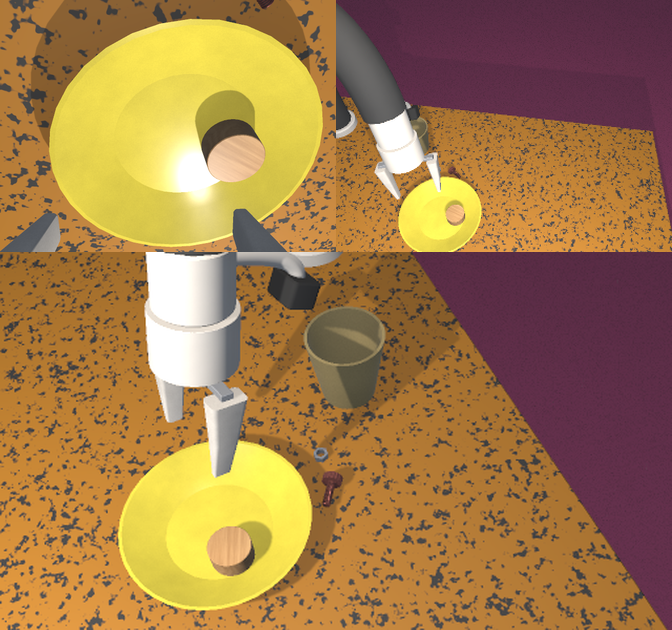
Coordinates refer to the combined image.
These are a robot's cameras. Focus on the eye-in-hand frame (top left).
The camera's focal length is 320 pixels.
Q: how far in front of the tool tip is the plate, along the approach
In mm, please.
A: about 85 millimetres
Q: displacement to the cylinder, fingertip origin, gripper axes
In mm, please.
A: 53 millimetres right / 8 millimetres up / 72 millimetres forward
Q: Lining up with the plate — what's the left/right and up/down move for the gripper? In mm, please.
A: 7 millimetres right / 24 millimetres up
